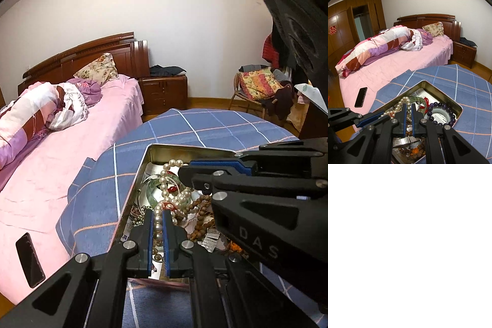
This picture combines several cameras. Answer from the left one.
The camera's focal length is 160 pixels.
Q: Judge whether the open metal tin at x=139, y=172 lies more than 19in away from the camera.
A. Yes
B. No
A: B.
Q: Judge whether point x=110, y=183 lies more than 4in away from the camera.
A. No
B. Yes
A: B.
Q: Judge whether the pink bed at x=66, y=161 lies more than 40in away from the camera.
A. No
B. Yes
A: A.
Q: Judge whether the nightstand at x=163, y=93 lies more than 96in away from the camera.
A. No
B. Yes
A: A.
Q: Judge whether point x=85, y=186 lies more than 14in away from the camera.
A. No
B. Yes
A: A.
